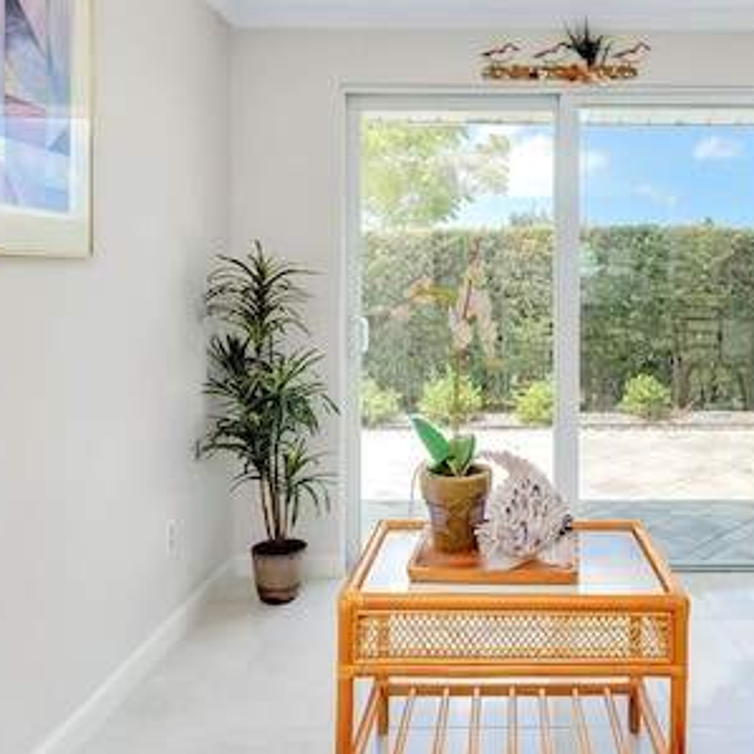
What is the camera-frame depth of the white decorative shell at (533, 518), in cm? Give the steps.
Edge pixels: (504, 450), (504, 571)
Real size across the line of sight ≈ 28.6 cm
Size in the image = 571 - 450 = 121 px
Focal length ≈ 800 px
Depth = focal length * real size / size in the image = 800 * 28.6 / 121 = 189.1 cm
